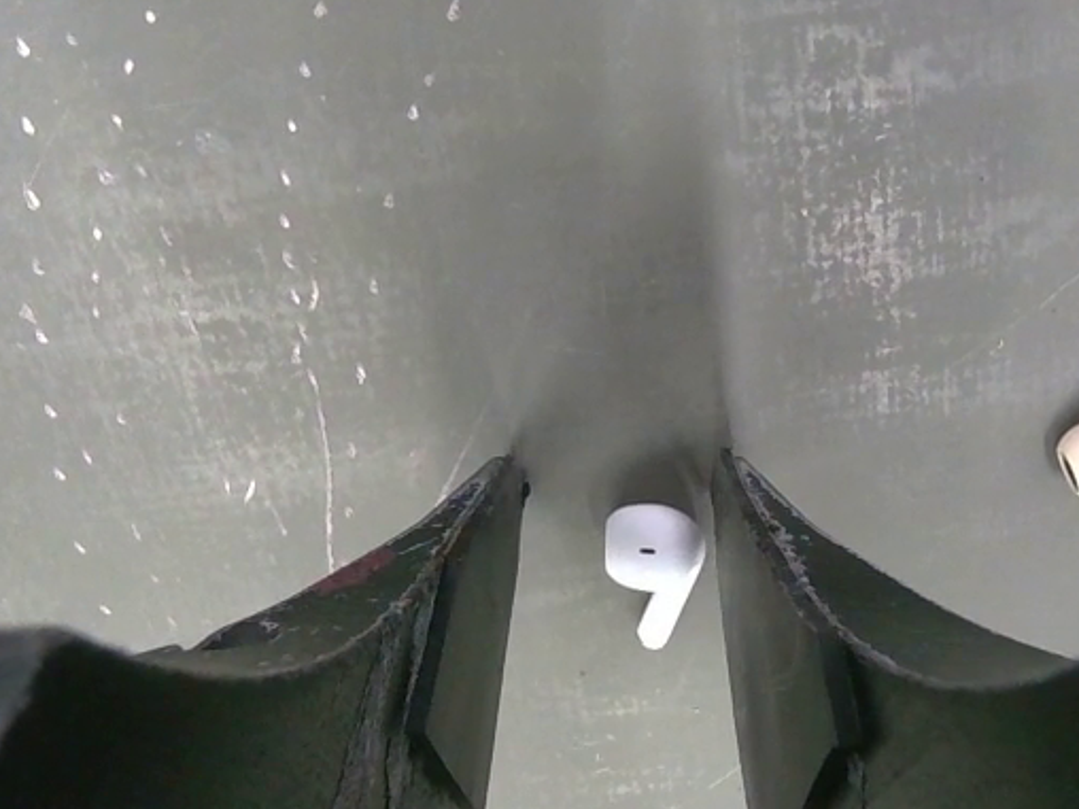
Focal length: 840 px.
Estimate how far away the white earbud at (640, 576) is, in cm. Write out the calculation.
Actual size ≈ 1.6 cm
Endpoints: (610, 576), (697, 576)
Apparent size = 697 - 610 = 87 px
Depth = focal length · actual size / apparent size = 840 · 1.6 / 87 = 15.4 cm
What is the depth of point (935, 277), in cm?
13.8
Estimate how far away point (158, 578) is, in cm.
16.0
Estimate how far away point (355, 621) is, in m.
0.078
